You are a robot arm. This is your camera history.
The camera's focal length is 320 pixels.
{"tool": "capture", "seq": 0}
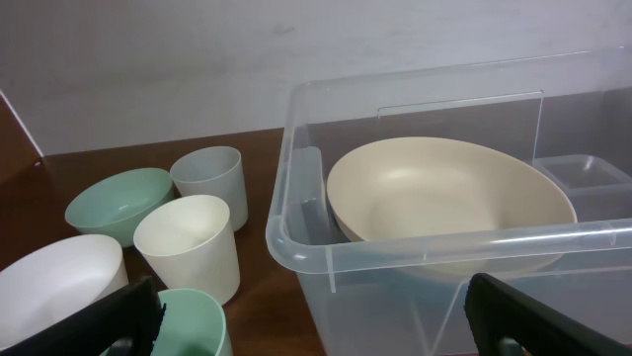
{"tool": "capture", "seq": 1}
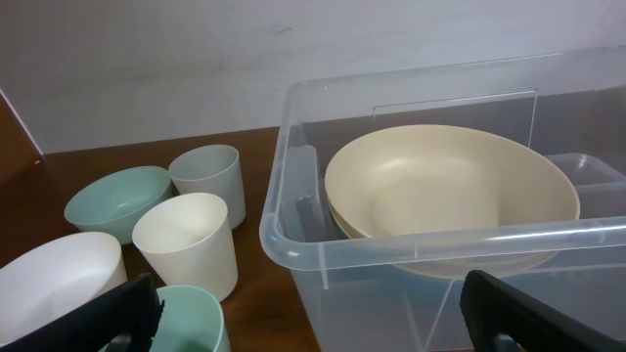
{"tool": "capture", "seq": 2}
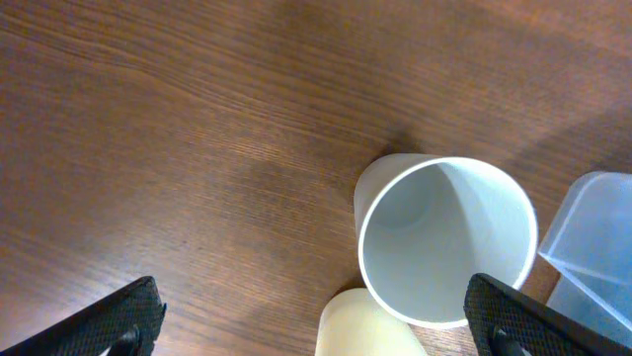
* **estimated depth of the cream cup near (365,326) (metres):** 0.18
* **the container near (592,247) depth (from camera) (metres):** 0.21
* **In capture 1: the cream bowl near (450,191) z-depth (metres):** 0.34
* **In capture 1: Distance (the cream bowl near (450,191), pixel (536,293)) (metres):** 0.17
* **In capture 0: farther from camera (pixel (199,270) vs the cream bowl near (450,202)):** cream bowl near (450,202)
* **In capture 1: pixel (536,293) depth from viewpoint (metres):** 0.18
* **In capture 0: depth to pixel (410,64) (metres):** 0.56
